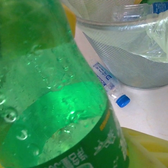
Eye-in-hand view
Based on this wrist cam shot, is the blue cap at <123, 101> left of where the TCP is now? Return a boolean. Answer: false
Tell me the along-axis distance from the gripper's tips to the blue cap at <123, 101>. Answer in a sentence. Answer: Measured along the approach axis, the fingertips are short of the blue cap at <123, 101> by 9 in.
